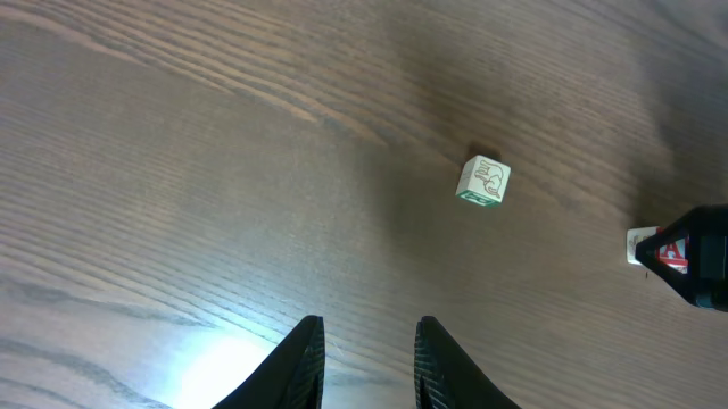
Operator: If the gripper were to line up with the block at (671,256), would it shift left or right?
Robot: right
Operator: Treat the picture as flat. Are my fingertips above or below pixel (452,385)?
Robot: Above.
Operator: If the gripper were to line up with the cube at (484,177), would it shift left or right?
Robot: right
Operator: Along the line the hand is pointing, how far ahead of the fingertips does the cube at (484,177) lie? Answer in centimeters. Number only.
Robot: 20.0
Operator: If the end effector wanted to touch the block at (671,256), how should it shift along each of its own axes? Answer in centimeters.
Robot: right by 22.2; down by 7.9; forward by 15.2
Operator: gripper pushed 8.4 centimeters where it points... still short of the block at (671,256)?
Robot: Yes.
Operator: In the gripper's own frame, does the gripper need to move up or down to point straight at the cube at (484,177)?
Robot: down
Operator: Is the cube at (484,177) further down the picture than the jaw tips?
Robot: No.
